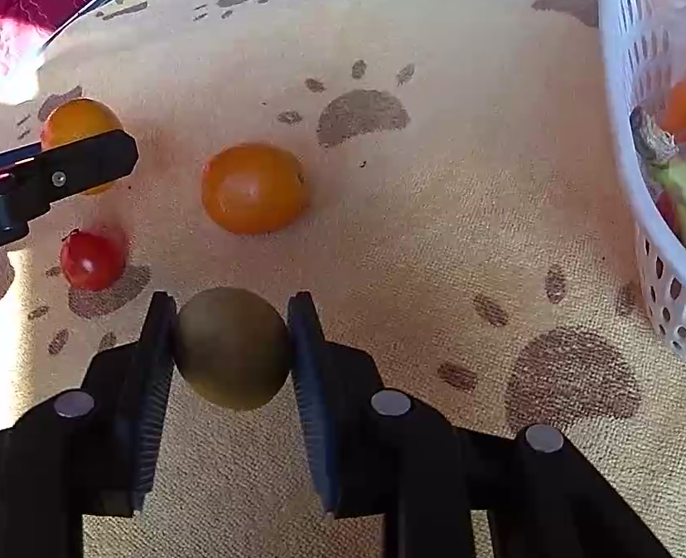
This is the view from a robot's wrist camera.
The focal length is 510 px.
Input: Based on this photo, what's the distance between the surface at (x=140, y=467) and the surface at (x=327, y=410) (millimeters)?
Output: ~32mm
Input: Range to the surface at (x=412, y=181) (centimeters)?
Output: ~21.1cm
